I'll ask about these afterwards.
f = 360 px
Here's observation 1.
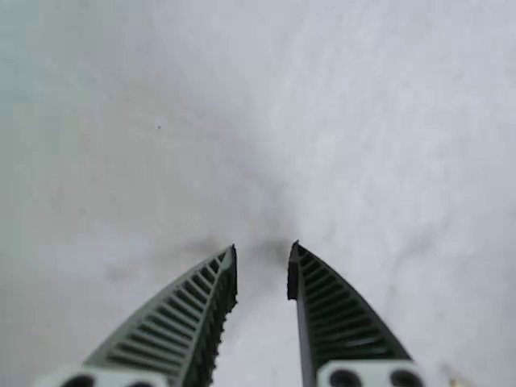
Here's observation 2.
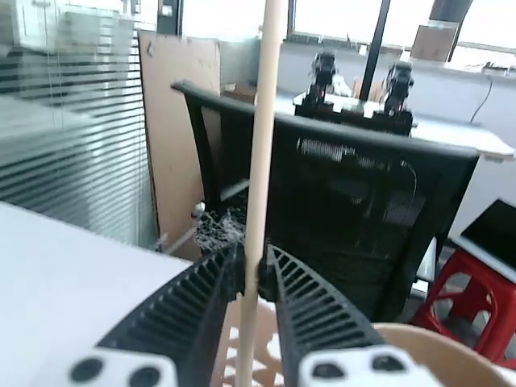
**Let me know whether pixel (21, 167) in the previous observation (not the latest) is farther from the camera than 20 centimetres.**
nope

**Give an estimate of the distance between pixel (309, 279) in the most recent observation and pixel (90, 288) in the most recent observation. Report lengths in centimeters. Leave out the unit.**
37.6

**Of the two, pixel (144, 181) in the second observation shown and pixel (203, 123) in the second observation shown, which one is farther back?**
pixel (144, 181) in the second observation shown

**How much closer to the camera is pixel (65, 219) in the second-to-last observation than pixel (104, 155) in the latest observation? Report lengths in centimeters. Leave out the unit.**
89.8

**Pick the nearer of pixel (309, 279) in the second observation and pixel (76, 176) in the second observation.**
pixel (309, 279) in the second observation

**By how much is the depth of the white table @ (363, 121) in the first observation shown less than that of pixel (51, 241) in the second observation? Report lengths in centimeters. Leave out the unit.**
35.8

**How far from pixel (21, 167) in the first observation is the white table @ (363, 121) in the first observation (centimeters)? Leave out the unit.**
11.7

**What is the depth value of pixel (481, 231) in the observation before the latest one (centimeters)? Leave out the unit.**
12.9

